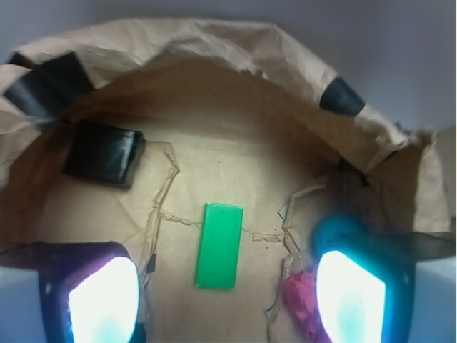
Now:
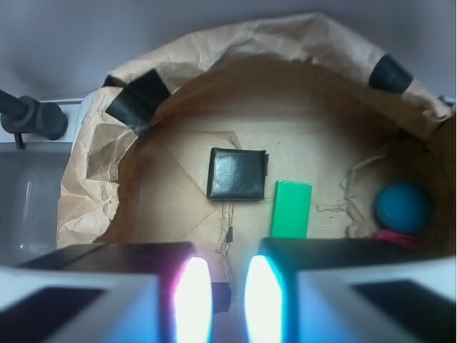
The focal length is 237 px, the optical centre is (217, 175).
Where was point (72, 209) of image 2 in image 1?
out of view
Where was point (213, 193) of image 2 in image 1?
moved
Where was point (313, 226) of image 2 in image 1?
[247, 256]
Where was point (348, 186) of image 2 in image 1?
[287, 215]
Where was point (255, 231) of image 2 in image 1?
[183, 261]
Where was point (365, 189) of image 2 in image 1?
[303, 219]
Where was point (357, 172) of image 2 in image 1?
[296, 201]
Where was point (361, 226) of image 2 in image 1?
[297, 258]
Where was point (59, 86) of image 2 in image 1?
out of view
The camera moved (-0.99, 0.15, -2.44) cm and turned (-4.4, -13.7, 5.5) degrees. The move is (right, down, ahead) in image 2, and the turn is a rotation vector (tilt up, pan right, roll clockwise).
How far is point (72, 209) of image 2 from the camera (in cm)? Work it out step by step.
Same point in image 1: out of view, so can't triangulate
Depth by eye ≈ 12.6 cm
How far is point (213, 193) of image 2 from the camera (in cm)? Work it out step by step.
Same point in image 1: it moved, so can't triangulate
Depth by eye ≈ 20.2 cm
